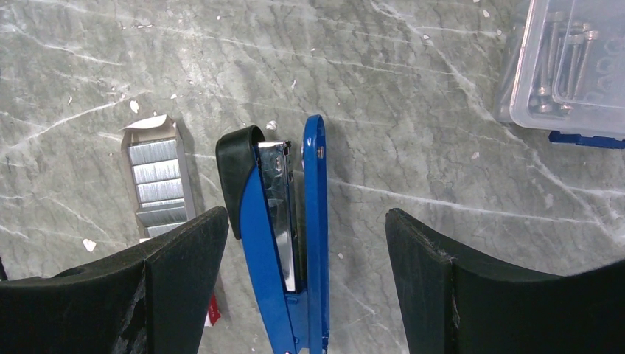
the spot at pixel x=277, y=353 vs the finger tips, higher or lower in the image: lower
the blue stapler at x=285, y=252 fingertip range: 5.4 cm
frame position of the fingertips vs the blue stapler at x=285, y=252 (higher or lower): higher
